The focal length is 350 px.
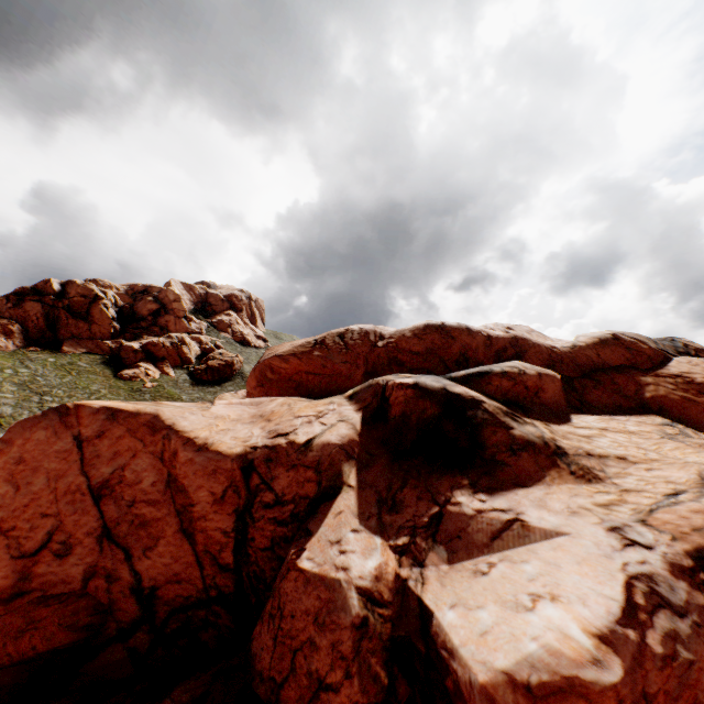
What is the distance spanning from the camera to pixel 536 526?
470 inches

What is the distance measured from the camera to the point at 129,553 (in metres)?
15.4

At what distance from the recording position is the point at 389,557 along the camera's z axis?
12031mm

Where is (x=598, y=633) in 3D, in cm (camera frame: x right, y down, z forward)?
(564, 642, 804)

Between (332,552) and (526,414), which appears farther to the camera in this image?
(526,414)

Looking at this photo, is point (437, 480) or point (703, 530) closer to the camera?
point (703, 530)

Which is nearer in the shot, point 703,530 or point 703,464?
point 703,530

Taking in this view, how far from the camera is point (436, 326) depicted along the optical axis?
81.6ft

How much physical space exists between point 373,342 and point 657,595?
1978 cm

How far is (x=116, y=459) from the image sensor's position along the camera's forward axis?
658 inches

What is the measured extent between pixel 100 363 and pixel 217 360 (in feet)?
55.7

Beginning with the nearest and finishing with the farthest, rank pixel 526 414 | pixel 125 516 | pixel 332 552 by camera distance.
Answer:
1. pixel 332 552
2. pixel 125 516
3. pixel 526 414

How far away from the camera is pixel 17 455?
1594cm

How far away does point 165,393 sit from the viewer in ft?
173

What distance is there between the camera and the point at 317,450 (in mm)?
15867

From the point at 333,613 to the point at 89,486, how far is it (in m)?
12.8

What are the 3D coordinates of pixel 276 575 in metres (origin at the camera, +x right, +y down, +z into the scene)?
(-3.04, 9.03, 14.20)

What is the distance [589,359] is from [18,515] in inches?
1275

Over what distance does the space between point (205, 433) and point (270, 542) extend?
5.82 metres

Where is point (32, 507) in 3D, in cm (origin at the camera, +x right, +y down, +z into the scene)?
(-1397, 681, 1539)

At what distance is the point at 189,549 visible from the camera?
15172mm

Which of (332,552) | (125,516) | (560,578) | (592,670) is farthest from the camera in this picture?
(125,516)

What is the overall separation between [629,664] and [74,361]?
6475 cm
